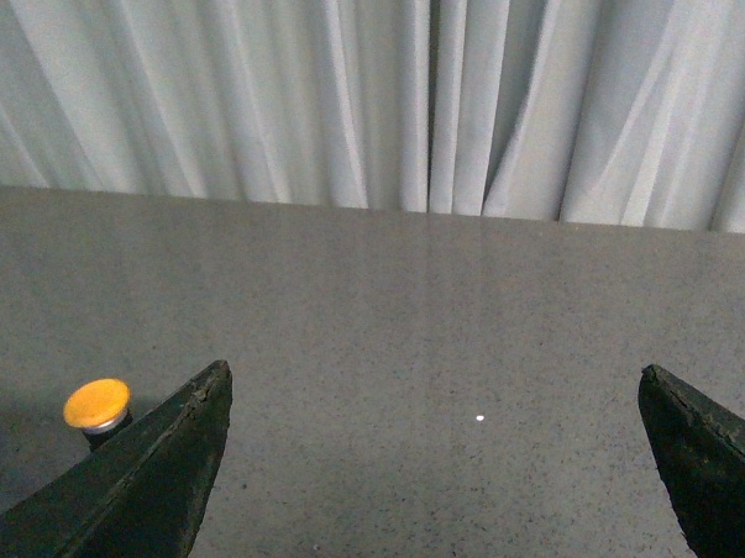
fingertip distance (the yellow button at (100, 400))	12 in
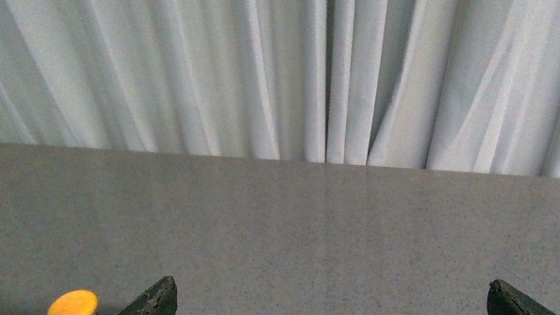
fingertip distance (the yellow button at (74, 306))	12 in
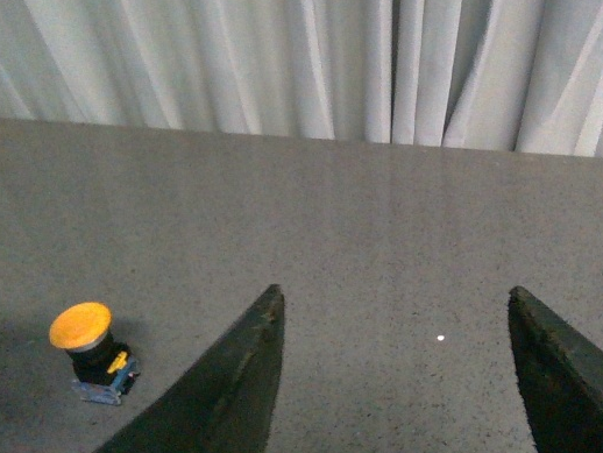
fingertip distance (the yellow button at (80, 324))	12 in
